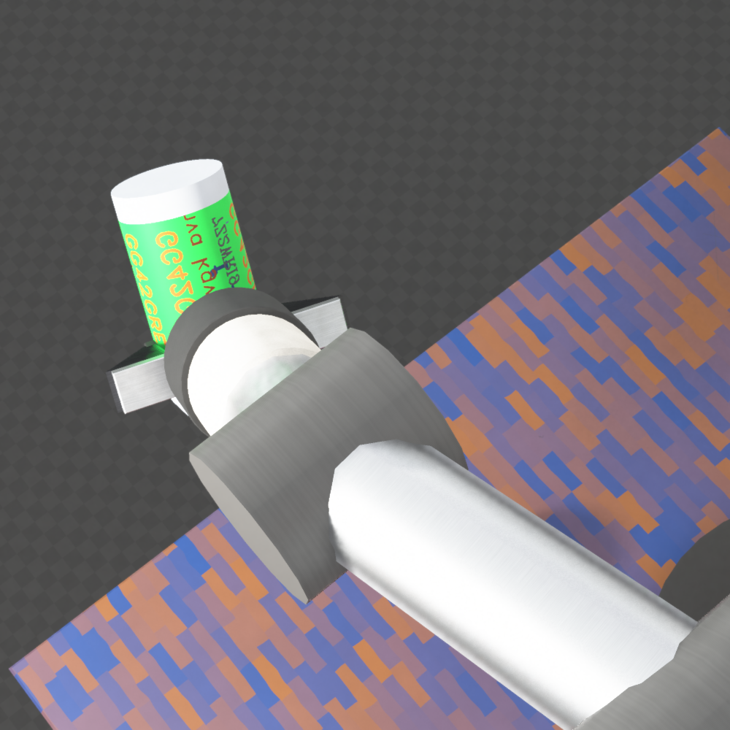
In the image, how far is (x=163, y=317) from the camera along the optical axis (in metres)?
1.031

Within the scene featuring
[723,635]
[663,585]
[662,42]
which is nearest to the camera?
[723,635]

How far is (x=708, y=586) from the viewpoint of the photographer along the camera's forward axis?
1.284 m

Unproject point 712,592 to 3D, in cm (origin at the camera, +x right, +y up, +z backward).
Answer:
(24.3, -15.9, -128.4)

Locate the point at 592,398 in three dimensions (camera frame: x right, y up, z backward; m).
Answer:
(0.168, -0.025, -1.361)

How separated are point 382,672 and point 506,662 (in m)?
0.565

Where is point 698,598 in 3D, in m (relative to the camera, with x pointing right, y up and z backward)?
(0.232, -0.163, -1.281)

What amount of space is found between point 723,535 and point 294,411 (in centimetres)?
57.4

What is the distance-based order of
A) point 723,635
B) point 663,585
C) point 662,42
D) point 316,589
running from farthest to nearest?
point 662,42 → point 663,585 → point 316,589 → point 723,635

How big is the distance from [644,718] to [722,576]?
0.630 m

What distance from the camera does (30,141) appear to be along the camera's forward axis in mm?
2211

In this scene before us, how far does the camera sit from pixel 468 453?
135.0 cm

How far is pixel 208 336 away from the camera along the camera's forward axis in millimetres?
944

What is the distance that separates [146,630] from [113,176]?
3.199ft

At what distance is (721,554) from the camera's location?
1290 mm

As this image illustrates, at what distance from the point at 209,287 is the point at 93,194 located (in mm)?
1189

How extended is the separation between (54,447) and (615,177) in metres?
0.713

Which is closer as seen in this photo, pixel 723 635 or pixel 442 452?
pixel 723 635

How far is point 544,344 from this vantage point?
138.1 cm

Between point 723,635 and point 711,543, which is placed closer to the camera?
point 723,635

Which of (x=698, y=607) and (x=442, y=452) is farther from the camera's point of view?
(x=698, y=607)

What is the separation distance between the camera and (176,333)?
0.976 metres

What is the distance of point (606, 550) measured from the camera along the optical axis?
4.306ft
